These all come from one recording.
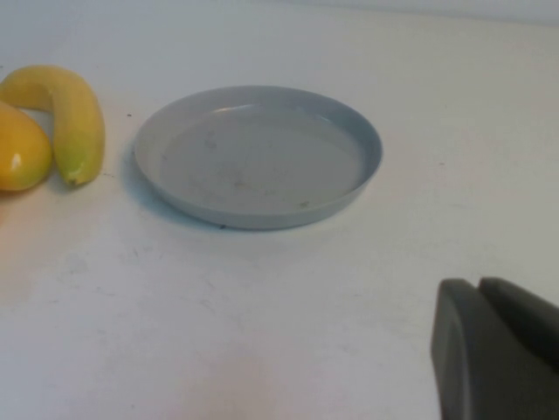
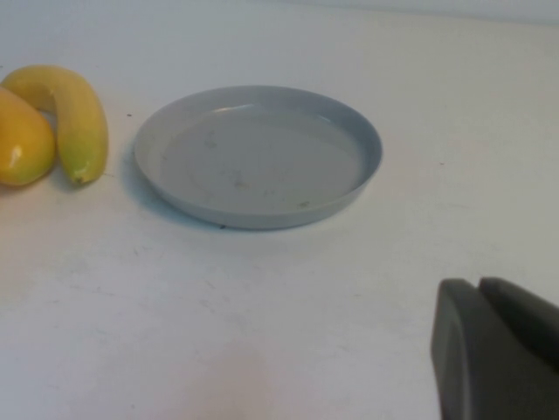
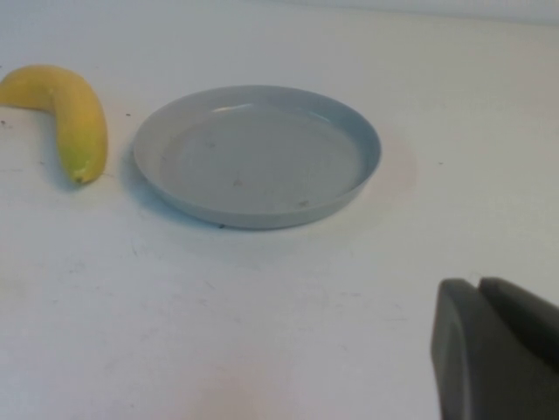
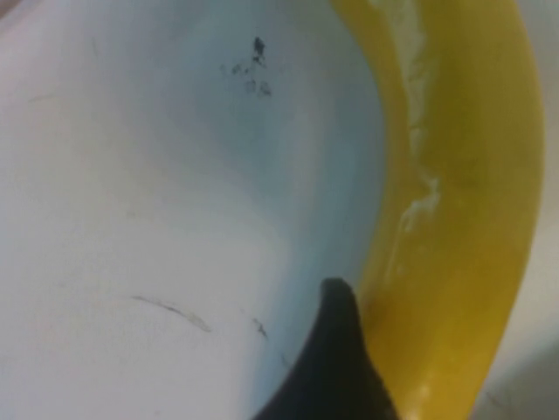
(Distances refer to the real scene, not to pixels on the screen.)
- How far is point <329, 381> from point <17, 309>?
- 0.121 m
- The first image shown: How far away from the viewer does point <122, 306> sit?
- 0.306 m
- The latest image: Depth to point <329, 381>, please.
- 0.077 m
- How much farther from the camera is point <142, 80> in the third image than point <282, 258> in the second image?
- 0.199 m
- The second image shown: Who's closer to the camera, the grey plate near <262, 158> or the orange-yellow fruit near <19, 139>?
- The orange-yellow fruit
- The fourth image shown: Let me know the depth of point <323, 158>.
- 0.157 m
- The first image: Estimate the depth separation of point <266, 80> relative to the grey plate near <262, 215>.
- 0.205 m
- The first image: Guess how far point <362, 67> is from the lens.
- 0.584 m
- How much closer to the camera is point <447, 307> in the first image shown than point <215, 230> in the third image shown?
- 0.258 m
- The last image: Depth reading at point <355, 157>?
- 0.155 m
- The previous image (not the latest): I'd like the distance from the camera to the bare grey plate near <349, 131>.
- 0.453 m
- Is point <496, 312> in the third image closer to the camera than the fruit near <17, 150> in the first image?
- Yes
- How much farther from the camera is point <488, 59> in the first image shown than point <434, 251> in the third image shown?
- 0.263 m
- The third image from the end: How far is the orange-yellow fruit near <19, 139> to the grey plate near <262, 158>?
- 0.175 m
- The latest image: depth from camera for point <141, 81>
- 0.160 m
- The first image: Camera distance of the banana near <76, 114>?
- 0.402 m
